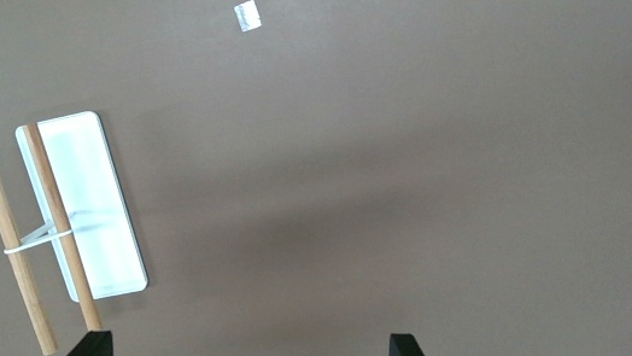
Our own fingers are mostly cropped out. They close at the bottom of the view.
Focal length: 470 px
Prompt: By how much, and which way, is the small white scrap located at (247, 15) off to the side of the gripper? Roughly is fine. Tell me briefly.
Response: 31 millimeters to the left or so.

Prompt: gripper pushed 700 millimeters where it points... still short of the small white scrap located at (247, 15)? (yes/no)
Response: No

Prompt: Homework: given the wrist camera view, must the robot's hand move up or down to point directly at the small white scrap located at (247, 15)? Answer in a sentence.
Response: Go up to aim at the small white scrap located at (247, 15).

